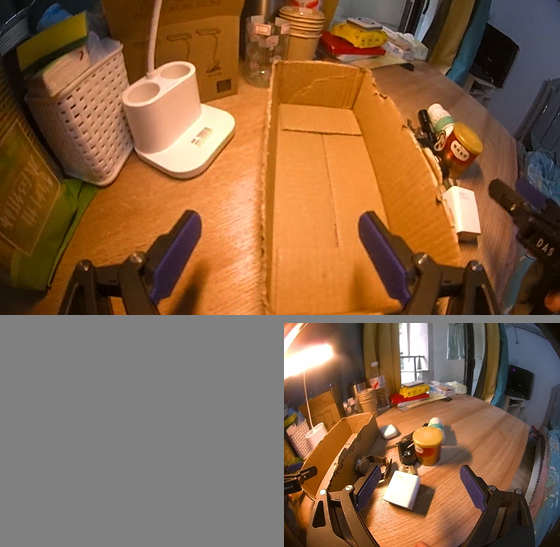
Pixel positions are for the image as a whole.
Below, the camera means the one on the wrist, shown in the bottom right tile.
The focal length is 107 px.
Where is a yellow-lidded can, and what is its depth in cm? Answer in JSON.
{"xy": [428, 446], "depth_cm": 17.9}
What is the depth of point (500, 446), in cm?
23.5
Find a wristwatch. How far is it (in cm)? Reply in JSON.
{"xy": [369, 461], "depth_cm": 20.6}
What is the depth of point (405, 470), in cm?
20.4
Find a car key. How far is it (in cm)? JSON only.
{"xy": [406, 455], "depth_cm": 22.1}
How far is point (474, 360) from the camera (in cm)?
77.0
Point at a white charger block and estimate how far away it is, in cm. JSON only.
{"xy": [402, 489], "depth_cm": 14.6}
